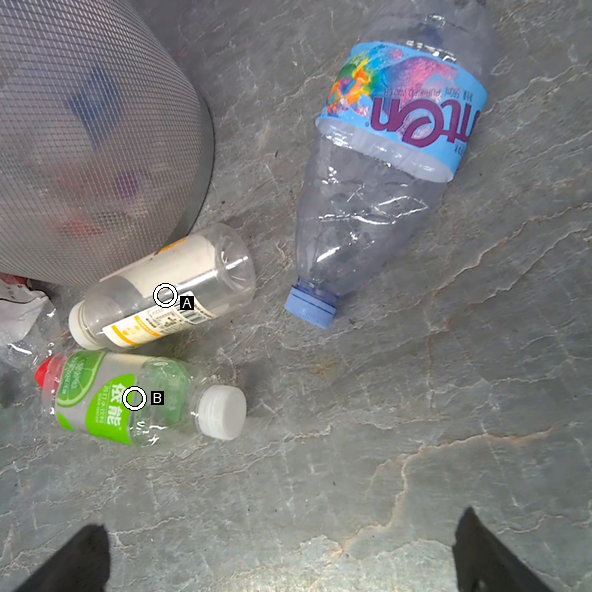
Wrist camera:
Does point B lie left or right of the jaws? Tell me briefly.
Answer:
For alignment with point B, the direction of travel is left.
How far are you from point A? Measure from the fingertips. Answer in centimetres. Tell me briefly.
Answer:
The separation between the fingertips and point A measures 21.2 cm.
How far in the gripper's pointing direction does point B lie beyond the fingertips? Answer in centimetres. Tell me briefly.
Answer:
Measured along the approach axis, the fingertips are short of point B by 15.7 cm.
